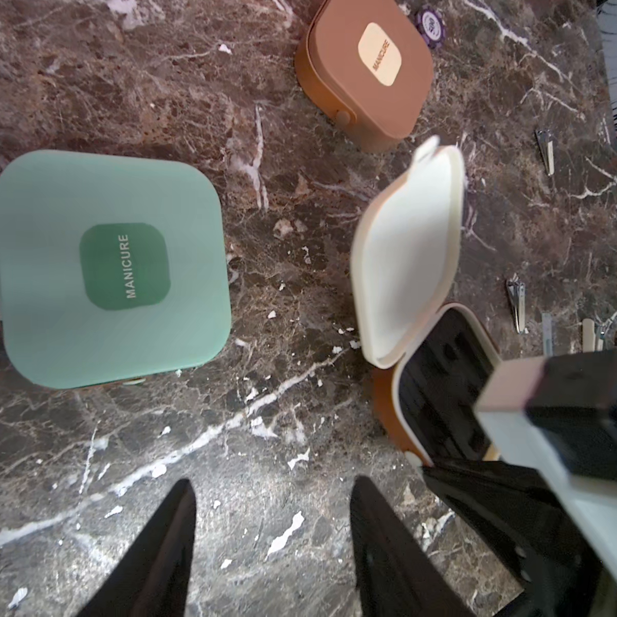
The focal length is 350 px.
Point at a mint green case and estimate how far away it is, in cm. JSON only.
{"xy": [111, 267], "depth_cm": 17.1}
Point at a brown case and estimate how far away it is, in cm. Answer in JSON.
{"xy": [367, 69], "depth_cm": 26.3}
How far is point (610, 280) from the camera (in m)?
0.480
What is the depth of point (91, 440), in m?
0.183
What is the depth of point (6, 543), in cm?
16.4
